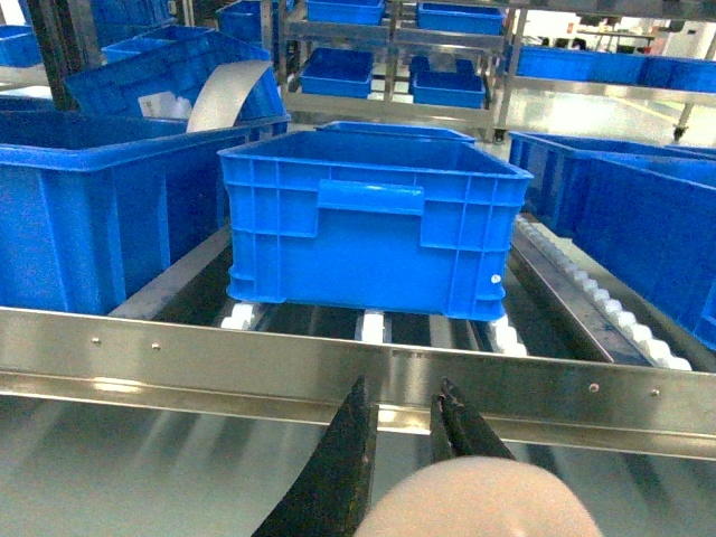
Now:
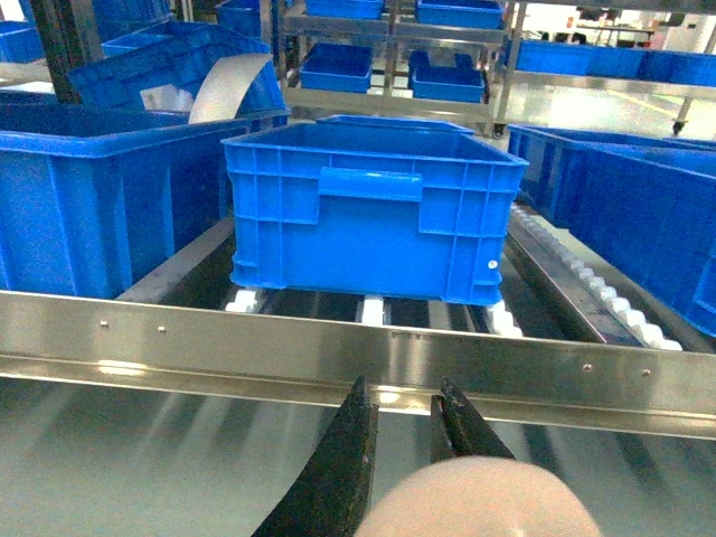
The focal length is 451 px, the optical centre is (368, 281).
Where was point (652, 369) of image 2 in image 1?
[661, 389]
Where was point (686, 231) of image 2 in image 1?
[693, 244]
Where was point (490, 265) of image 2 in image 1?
[493, 280]
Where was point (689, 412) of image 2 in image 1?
[698, 432]
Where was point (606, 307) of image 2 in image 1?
[612, 322]
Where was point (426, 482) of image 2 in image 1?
on the gripper
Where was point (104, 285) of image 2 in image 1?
[97, 300]
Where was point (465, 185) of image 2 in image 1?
[469, 198]
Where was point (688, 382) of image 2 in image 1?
[697, 401]
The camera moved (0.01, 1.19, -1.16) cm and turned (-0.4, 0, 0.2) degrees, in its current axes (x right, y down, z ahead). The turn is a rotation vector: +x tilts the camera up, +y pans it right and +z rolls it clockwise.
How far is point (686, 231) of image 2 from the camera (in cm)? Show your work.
Match in image 1: (693, 244)
Lens distortion: small
Corrected for the turn = (693, 244) rotated by (0.4, 0, -0.2) degrees = (693, 240)
Disparity in y = 240 - 231 = 9 px, too small to triangulate
Depth by eye ≈ 53.5 cm
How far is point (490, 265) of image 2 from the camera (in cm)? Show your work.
Match in image 1: (493, 280)
Lens distortion: small
Corrected for the turn = (493, 280) rotated by (0.4, 0, -0.2) degrees = (493, 276)
Disparity in y = 276 - 265 = 11 px
Pixels from centre = 276 - 281 = -5 px
Depth = (focal length * move down - pixels from centre * move ahead) / disparity = (451 * 1.19 - (-5) * (-1.16)) / 11 = (536.69 - 5.8) / 11 = 530.89 / 11 = 48.3 cm
